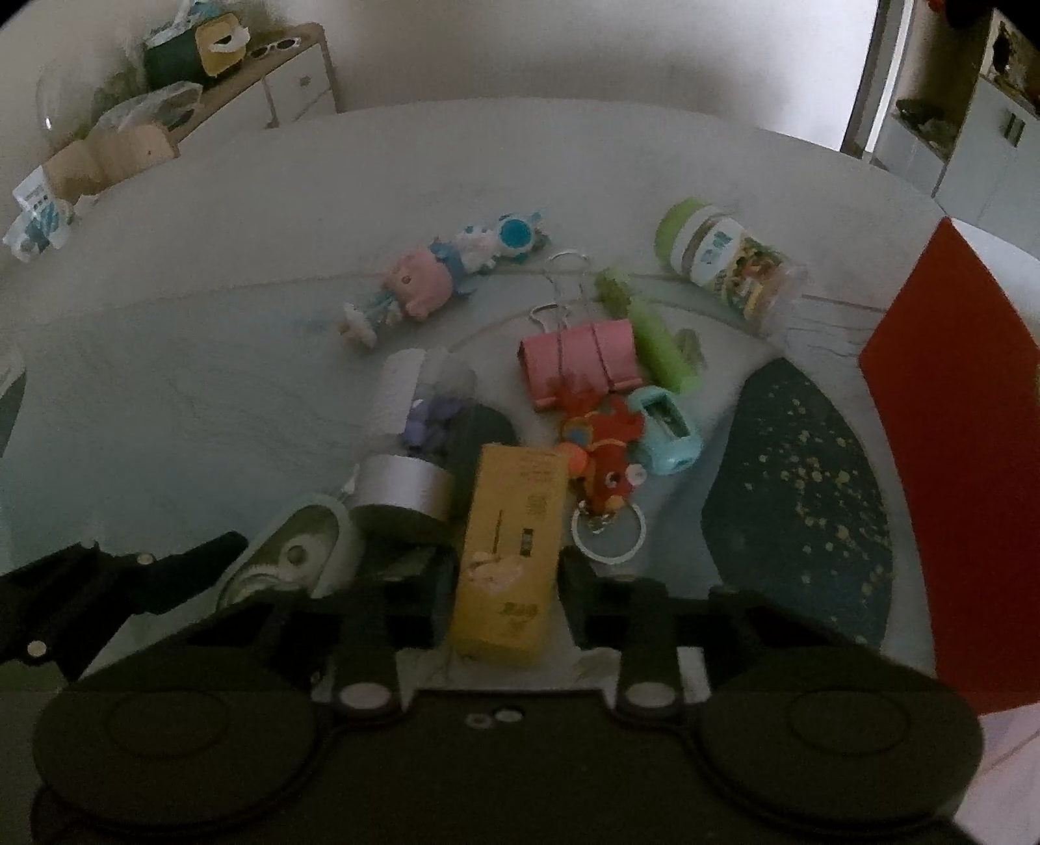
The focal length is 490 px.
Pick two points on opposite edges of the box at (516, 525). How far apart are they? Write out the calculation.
Real size ≈ 6.6 cm
Opposite edges: (493, 662), (530, 448)
Apparent size = √((530 - 493)² + (662 - 448)²) = 217 px
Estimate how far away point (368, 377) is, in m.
0.23
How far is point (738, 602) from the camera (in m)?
0.08
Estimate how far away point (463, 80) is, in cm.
85.2
